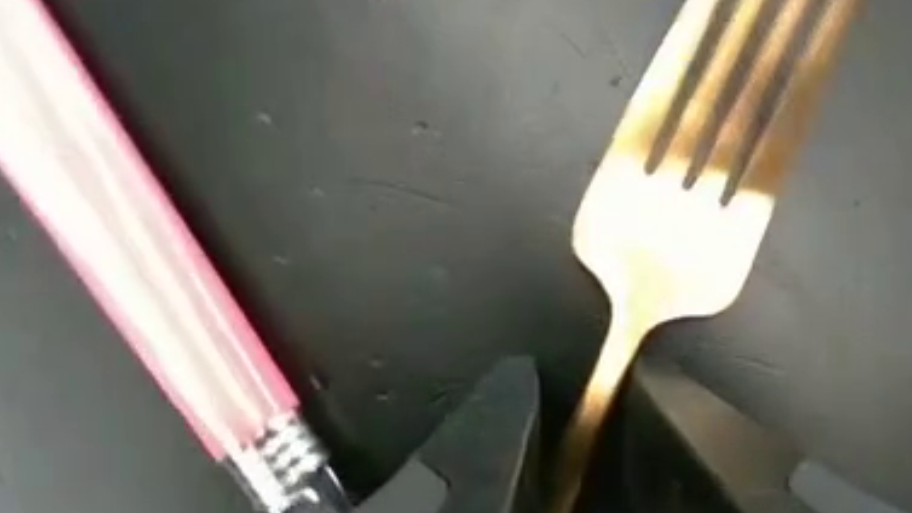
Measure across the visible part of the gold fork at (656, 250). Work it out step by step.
Physical size ≈ 2.4 cm
Opposite edges: (578, 213), (738, 289)
Size in the image = √((738 - 578)² + (289 - 213)²) = 177 px
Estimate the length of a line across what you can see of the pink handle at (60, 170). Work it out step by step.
Physical size ≈ 1.7 cm
Opposite edges: (22, 196), (123, 129)
Size in the image = √((123 - 22)² + (196 - 129)²) = 121 px
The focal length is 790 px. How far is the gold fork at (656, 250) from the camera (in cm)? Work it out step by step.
Distance from the camera = focal length · physical size / size in the image = 790 · 2.4 / 177 = 10.7 cm
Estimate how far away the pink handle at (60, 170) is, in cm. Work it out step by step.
Distance from the camera = focal length · physical size / size in the image = 790 · 1.7 / 121 = 11.1 cm
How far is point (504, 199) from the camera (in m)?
0.108
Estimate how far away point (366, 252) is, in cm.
10.9
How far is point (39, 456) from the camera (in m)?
0.110
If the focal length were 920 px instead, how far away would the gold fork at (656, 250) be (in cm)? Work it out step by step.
Distance from the camera = focal length · physical size / size in the image = 920 · 2.4 / 177 = 12.5 cm
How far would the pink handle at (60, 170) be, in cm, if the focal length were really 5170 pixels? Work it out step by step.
Distance from the camera = focal length · physical size / size in the image = 5170 · 1.7 / 121 = 72.6 cm
